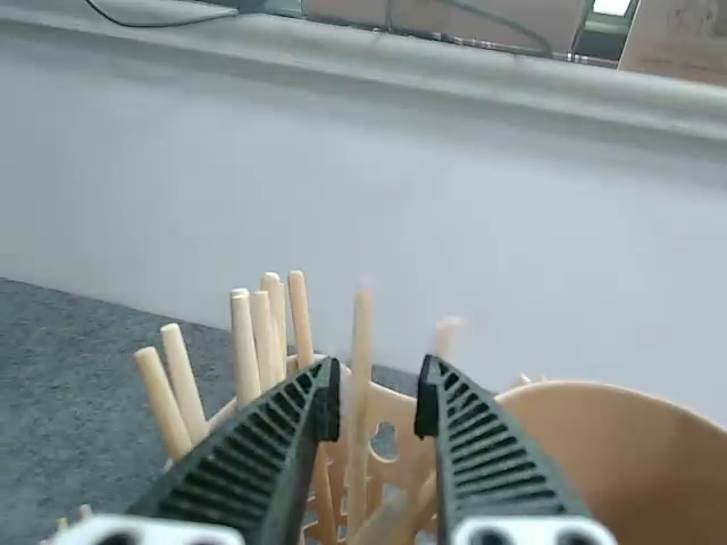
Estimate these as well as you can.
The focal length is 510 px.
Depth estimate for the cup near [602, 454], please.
~5.8 inches
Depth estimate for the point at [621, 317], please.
~15.6 inches
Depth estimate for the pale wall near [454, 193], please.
~15.4 inches
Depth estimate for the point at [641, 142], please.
~13.6 inches
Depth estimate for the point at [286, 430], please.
~4.0 inches
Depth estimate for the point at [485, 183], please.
~15.0 inches
